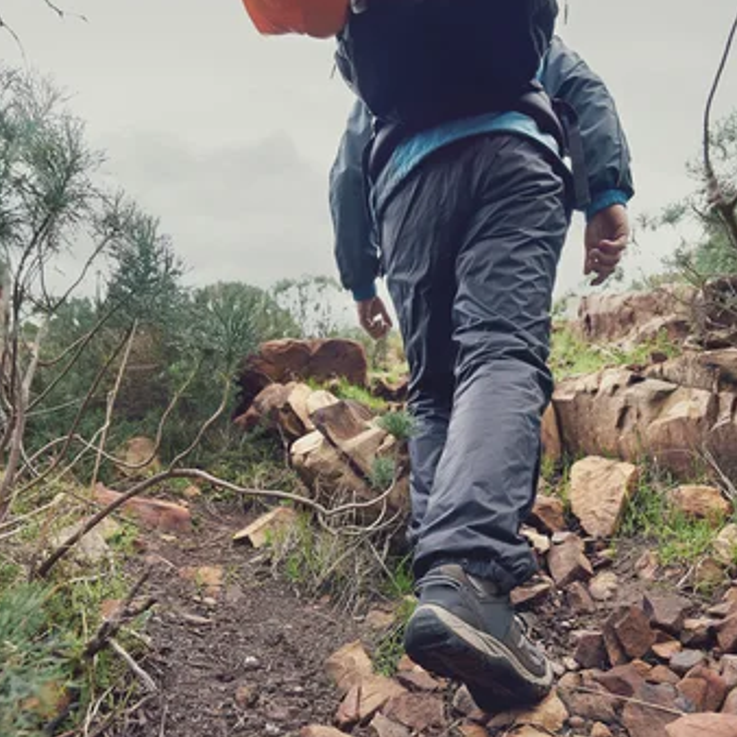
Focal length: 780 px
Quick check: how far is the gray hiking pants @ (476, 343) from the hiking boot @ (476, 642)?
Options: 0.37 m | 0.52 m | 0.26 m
0.52 m

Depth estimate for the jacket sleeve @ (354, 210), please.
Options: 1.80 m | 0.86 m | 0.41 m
1.80 m

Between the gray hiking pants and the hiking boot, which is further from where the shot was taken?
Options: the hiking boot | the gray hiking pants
the gray hiking pants

